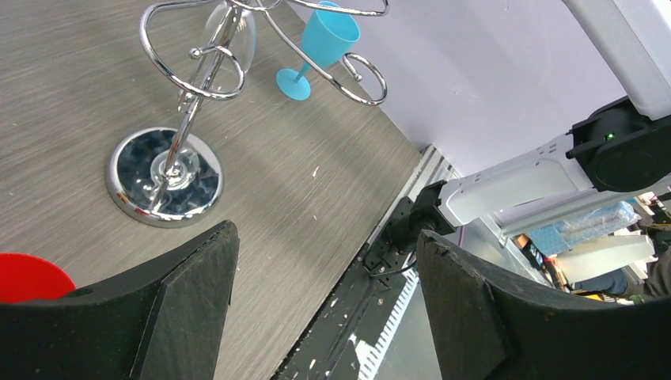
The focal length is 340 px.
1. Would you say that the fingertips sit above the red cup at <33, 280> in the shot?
Yes.
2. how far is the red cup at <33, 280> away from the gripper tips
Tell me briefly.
253 millimetres in a straight line.
